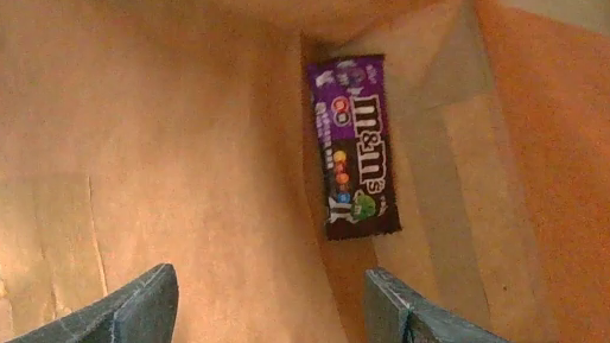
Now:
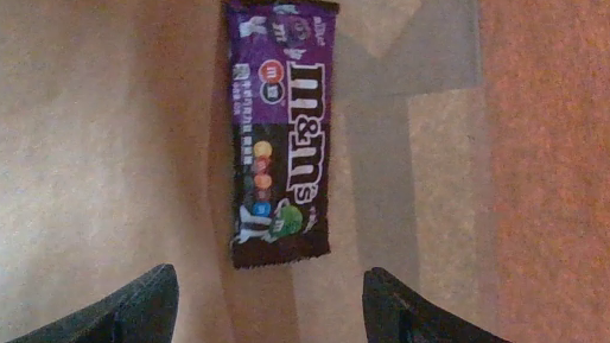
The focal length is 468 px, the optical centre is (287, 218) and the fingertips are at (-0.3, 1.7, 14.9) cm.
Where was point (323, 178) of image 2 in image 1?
[388, 174]
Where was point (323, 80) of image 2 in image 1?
[378, 105]
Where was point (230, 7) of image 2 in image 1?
[308, 69]
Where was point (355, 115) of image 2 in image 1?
[406, 127]
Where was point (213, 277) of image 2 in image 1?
[313, 246]
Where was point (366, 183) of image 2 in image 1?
[421, 176]
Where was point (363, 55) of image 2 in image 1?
[406, 84]
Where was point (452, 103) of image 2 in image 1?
[476, 107]
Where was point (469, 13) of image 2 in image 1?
[476, 43]
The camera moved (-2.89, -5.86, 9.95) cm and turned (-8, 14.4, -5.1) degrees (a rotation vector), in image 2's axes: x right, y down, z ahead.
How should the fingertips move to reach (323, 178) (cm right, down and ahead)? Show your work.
In image 1: (388, 174)
Lens distortion: small
Without the rotation = (388, 174) rotated by (8, -14.4, 5.1) degrees = (276, 112)
Parallax in y = 112 - 178 = -66 px
Pixels from centre = 112 - 218 = -106 px
Depth = (focal length * move down - pixels from centre * move ahead) / parallax = (468 * (-5.86) - (-106) * 9.95) / (-66) = (-2742.48 - (-1054.7)) / (-66) = -1687.78 / (-66) = 25.6 cm
Right of the camera = (x - centre x) * depth / focal length = (323 - 287) * 25.6 / 468 = 2.0 cm
Down from the camera = (y - centre y) * depth / focal length = (178 - 218) * 25.6 / 468 = -2.2 cm
Offset = (right, down, depth) - fingertips = (2.0, -2.2, 25.6) - (-0.3, 1.7, 14.9) = (2.3, -3.9, 10.7) cm
Between the fingers? no
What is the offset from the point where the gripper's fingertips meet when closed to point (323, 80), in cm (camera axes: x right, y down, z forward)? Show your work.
In image 1: (378, 105)
Lens distortion: small
Without the rotation = (378, 105) rotated by (8, -14.4, 5.1) degrees = (273, 39)
Parallax in x = 273 - 323 = -50 px
Pixels from centre = 273 - 287 = -14 px
Depth = (focal length * move right - pixels from centre * move ahead) / parallax = (468 * (-2.89) - (-14) * 9.95) / (-50) = (-1352.52 - (-139.3)) / (-50) = -1213.22 / (-50) = 24.3 cm
Right of the camera = (x - centre x) * depth / focal length = (323 - 287) * 24.3 / 468 = 1.9 cm
Down from the camera = (y - centre y) * depth / focal length = (80 - 218) * 24.3 / 468 = -7.2 cm
Offset = (right, down, depth) - fingertips = (1.9, -7.2, 24.3) - (-0.3, 1.7, 14.9) = (2.2, -8.9, 9.4) cm
Between the fingers? no
